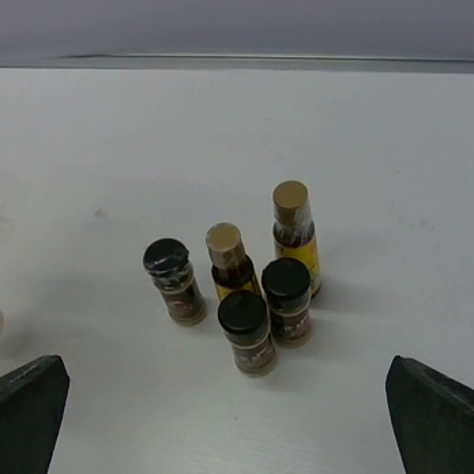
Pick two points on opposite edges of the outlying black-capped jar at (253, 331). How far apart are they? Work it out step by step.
True span ≈ 3.6 cm
Endpoints: (226, 337), (269, 328)
Span in the image = √((269 − 226)² + (337 − 328)²) = 44 px
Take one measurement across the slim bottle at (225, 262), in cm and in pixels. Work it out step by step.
True span ≈ 2.7 cm
Endpoints: (213, 266), (246, 257)
Span in the image = √((246 − 213)² + (266 − 257)²) = 34 px
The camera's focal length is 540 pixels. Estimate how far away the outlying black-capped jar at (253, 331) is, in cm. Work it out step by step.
Distance from the camera = focal length × true span ÷ span in the image = 540 × 3.6 ÷ 44 = 44.2 cm
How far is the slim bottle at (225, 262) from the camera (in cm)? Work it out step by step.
Distance from the camera = focal length × true span ÷ span in the image = 540 × 2.7 ÷ 34 = 42.9 cm
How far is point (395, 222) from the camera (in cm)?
57.6
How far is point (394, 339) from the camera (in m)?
0.513
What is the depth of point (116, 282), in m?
0.597
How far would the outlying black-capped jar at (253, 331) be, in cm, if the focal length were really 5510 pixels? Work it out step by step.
Distance from the camera = focal length × true span ÷ span in the image = 5510 × 3.6 ÷ 44 = 450.8 cm
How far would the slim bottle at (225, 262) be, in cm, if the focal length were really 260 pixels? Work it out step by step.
Distance from the camera = focal length × true span ÷ span in the image = 260 × 2.7 ÷ 34 = 20.6 cm
